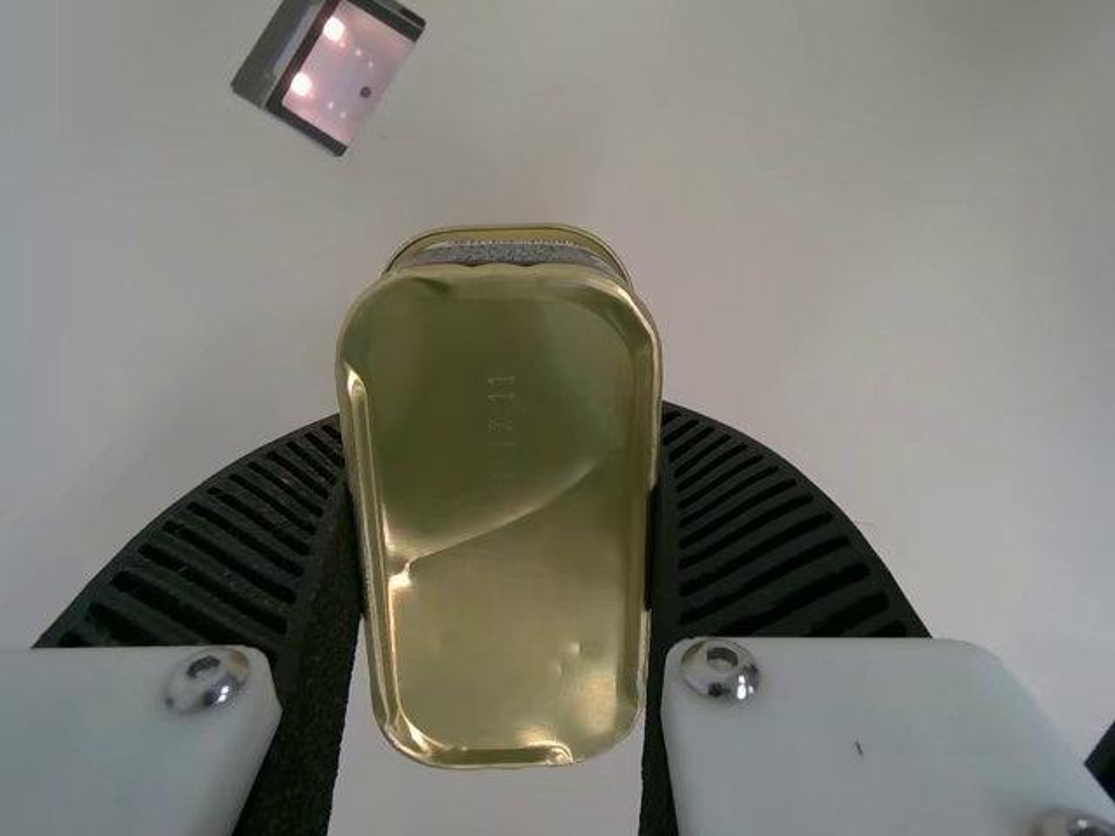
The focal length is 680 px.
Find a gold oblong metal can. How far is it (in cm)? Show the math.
Pixel: (500, 352)
Endpoints: (354, 497), (647, 497)
Size in the image = 647 - 354 = 293 px
Actual size ~ 4.6 cm
Depth = focal length * actual size / size in the image = 680 * 4.6 / 293 = 10.7 cm
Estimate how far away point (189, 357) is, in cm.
25.4
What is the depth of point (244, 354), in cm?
25.3
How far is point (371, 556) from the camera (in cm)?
10.8
